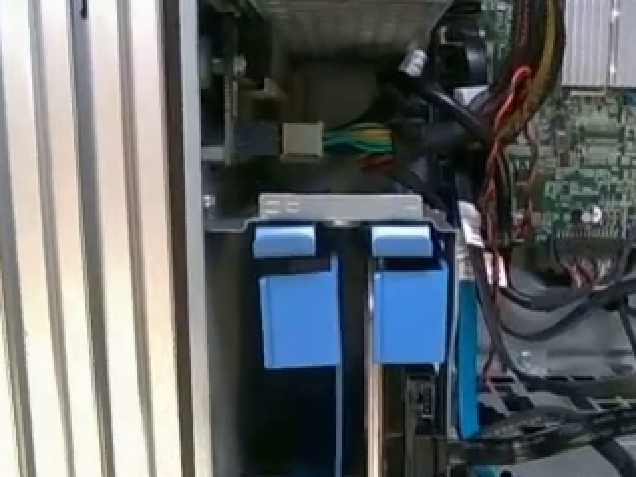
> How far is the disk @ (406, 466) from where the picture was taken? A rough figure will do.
~23 centimeters.
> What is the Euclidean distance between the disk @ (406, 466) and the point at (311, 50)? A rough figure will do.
~17 centimeters.
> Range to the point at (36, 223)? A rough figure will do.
~37 centimeters.
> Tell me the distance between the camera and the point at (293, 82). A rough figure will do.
~34 centimeters.
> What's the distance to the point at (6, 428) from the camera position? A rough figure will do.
~38 centimeters.
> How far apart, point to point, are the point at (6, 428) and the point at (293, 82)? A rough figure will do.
~21 centimeters.
